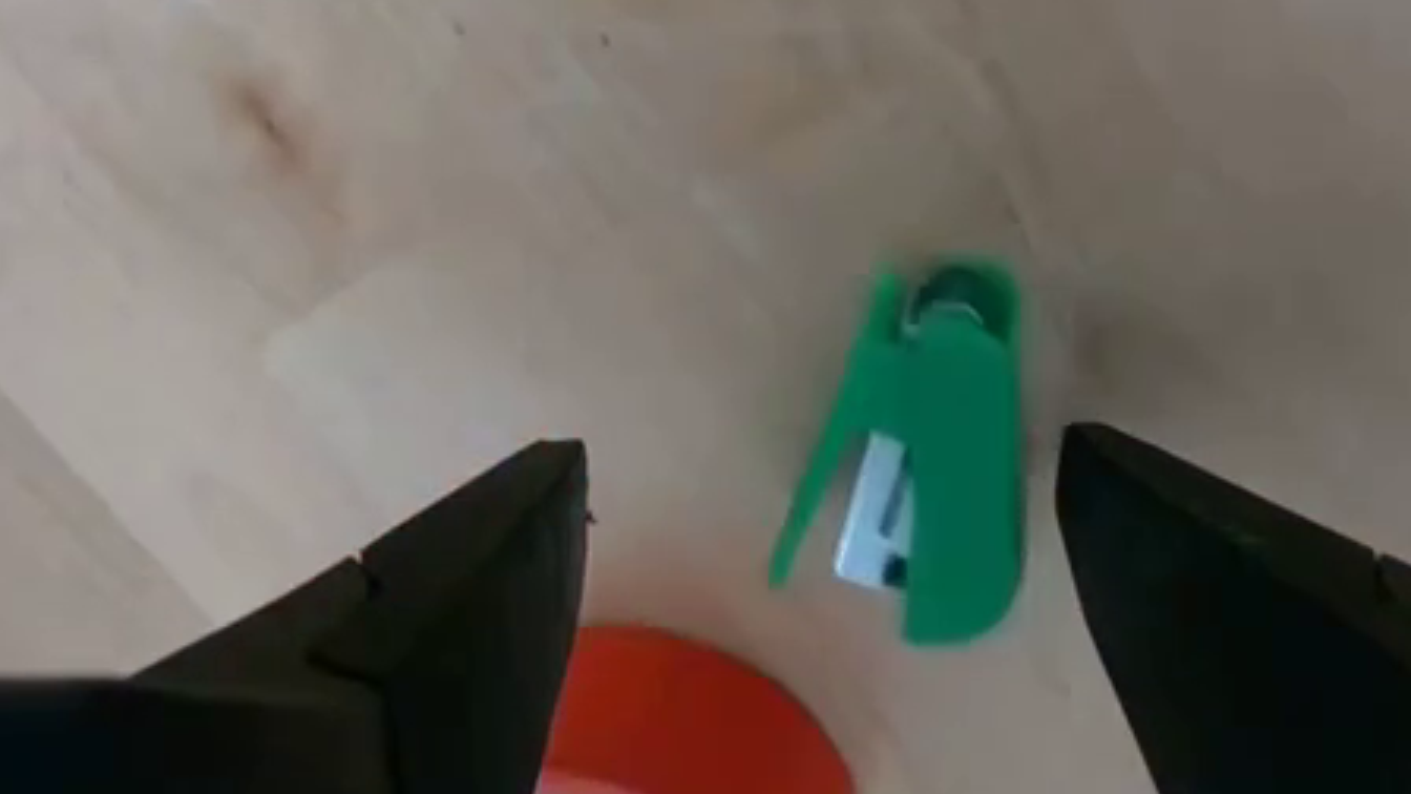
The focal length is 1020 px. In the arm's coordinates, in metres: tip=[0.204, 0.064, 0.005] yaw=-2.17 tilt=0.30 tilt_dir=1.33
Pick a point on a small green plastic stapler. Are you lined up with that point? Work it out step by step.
Small green plastic stapler: pixel (936, 461)
Spot straight below the gripper: (838, 408)
Gap right in the image ~ 0.012 m
Gap up in the image ~ 0.003 m
Image right, in the arm's axes = (cos(yaw), sin(yaw)) = (cos(-2.17), sin(-2.17)) = (-0.564, -0.826)
Image up, in the arm's axes = (-sin(yaw), cos(yaw)) = (0.826, -0.564)
Move = gap right * image right + gap up * image up = 0.012 * (-0.564, -0.826) + 0.003 * (0.826, -0.564) = (-0.004, -0.012) m
New position = tip + move = (0.204, 0.064) + (-0.004, -0.012) = (0.200, 0.052) m
Distance to move = sqrt((-0.004)**2 + (-0.012)**2) = 0.013 m
Lined up (within 0.02 m)? 0.013 < 0.02, so yes
